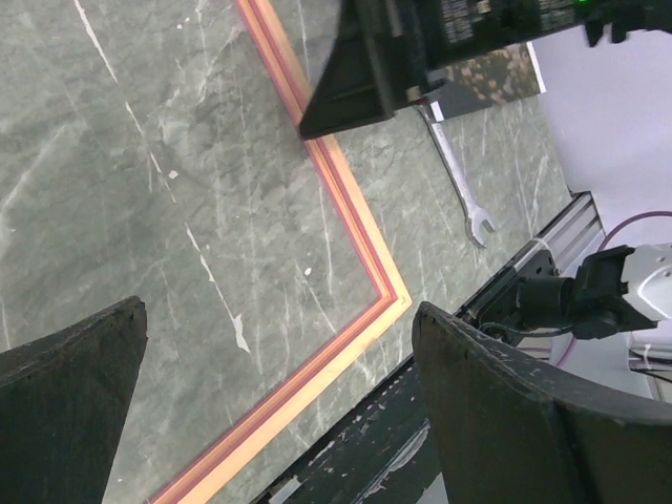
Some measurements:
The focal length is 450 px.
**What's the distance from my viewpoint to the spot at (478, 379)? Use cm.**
About 9.7 cm from the camera.

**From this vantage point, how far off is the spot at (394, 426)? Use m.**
Roughly 0.452 m from the viewpoint.

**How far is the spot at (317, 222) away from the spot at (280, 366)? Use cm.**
I get 13.4 cm.

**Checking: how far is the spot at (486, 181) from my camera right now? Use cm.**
60.1 cm, roughly.

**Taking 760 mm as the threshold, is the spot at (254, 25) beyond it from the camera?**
no

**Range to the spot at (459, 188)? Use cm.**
It's about 55.7 cm away.

